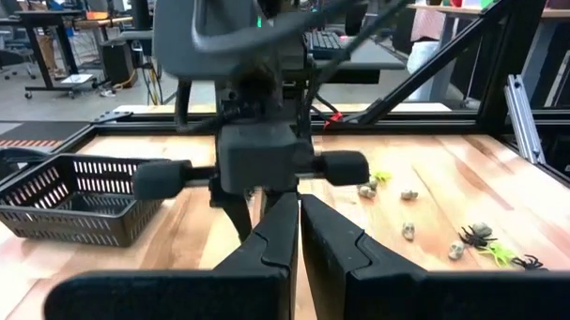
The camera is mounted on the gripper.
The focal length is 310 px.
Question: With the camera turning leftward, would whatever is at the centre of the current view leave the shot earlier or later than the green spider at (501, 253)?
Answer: later

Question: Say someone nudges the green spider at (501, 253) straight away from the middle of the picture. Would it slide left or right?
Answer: right

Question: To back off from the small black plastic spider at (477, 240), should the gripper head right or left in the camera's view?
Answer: left

